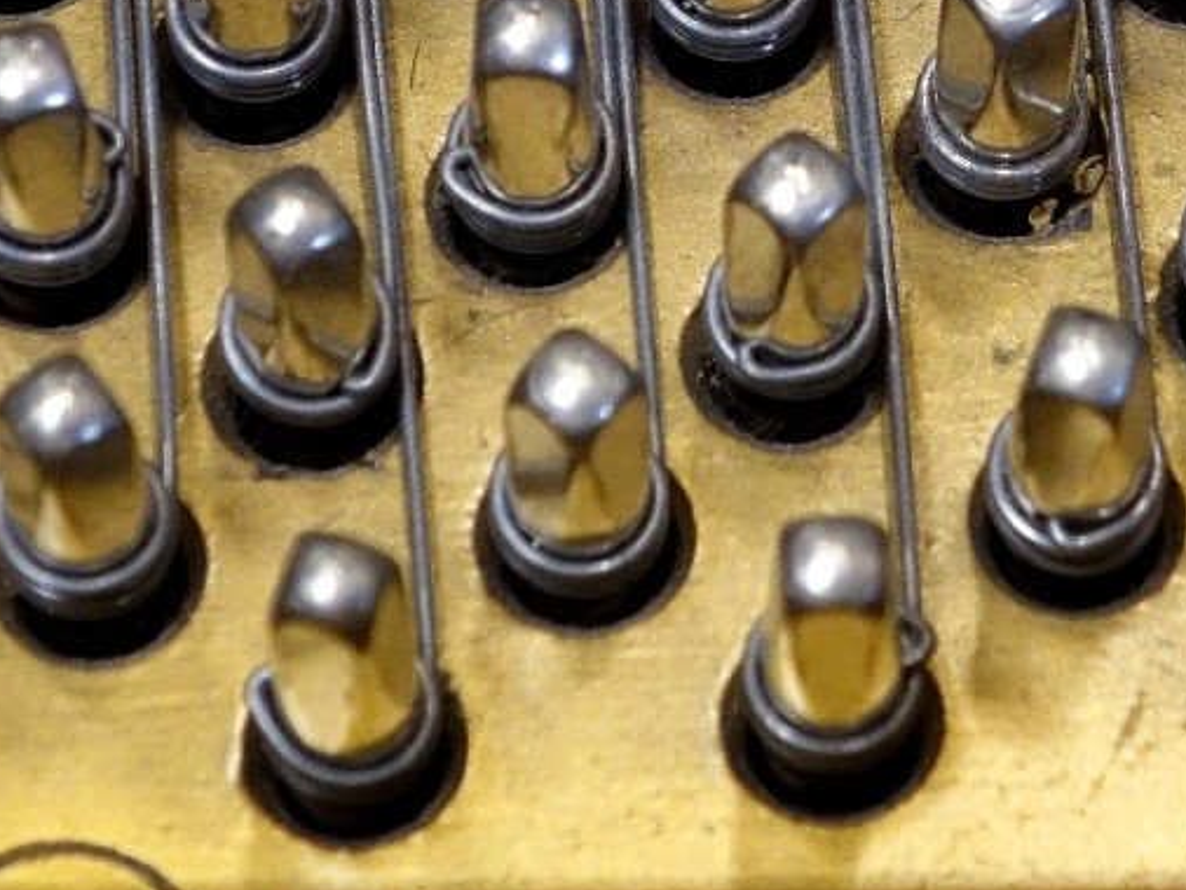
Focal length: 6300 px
straight-line distance the steel tuning pin located at (833, 675) to the tuning pin located at (343, 694): 0.032 meters.
the steel tuning pin located at (833, 675) depth from viewpoint: 0.417 meters.
the tuning pin located at (343, 694) camera depth: 0.416 meters.
camera-to-pixel (809, 408) distance: 0.442 meters.
pixel (680, 174) depth value: 0.455 meters.
pixel (551, 441) depth estimate: 0.422 meters.
Euclidean pixel (680, 174)–pixel (551, 441): 0.037 meters.
